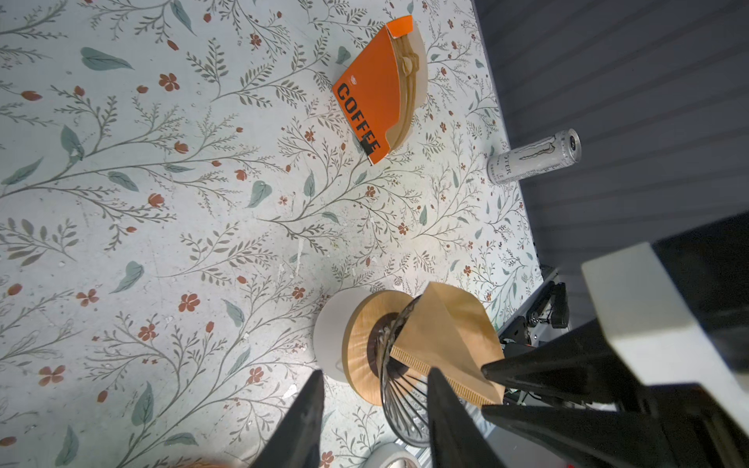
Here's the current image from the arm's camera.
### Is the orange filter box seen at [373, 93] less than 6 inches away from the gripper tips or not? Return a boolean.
false

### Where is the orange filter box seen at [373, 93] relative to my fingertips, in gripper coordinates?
right: 0.1 inches, up: 3.5 inches and forward: 11.5 inches

